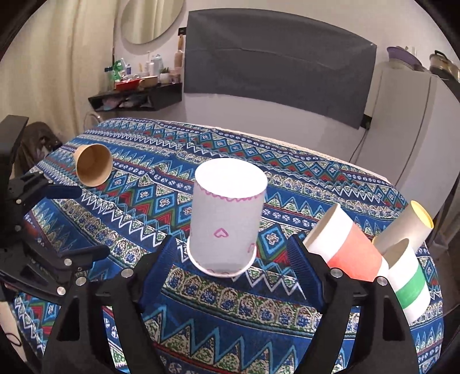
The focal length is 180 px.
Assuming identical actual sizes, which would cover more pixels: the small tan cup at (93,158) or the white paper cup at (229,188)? The white paper cup.
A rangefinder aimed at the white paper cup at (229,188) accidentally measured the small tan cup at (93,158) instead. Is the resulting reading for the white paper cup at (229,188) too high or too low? Too high.
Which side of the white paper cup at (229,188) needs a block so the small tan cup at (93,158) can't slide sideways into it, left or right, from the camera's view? Left.
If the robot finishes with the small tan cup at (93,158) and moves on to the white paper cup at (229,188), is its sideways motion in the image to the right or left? Right.
